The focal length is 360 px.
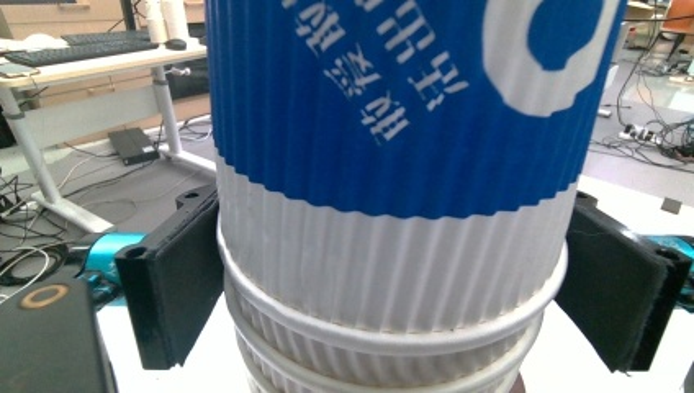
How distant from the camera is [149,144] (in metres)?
2.041

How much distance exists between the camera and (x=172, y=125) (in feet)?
5.948

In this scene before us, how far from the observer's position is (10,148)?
1813 mm

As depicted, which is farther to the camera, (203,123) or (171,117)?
(203,123)

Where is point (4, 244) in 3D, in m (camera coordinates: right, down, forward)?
(-1.276, 0.180, 1.312)

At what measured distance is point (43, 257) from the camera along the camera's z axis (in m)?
1.267

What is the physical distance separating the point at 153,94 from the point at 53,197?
0.631 m

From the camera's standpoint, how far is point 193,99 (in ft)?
8.292

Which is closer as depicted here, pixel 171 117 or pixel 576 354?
pixel 576 354

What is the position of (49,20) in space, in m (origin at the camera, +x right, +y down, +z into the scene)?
(-1.664, -0.985, 1.976)

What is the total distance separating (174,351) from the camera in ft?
0.226

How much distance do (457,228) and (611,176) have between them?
2436 mm

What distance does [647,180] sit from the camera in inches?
76.56

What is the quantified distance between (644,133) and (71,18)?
3681 millimetres

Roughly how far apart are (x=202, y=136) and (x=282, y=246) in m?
2.439

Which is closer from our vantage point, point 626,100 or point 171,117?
point 171,117

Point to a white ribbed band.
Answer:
(393, 262)

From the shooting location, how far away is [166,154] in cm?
193.8
